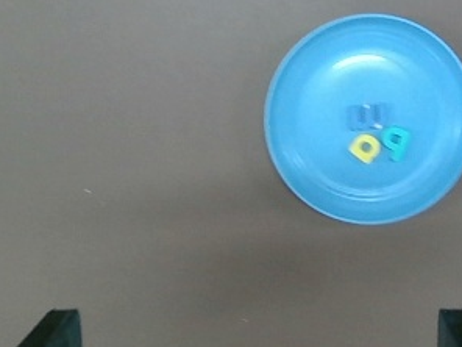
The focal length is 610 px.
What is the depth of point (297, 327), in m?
0.602
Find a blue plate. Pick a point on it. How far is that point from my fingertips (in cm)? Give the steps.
Where the fingertips would meet: pixel (261, 323), depth ≈ 16.4 cm
Blue plate: pixel (369, 111), depth ≈ 58.0 cm
Forward = object depth - fingertip depth = 58.0 - 16.4 = 41.6 cm
Right of the fingertips ≈ 7.7 cm
Down from the fingertips ≈ -4.6 cm
Straight-line distance = √(forward² + right² + down²) = √(41.6² + 7.7² + (-4.6)²) = 42.6 cm
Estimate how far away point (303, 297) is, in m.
0.601
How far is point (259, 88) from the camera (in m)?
0.587
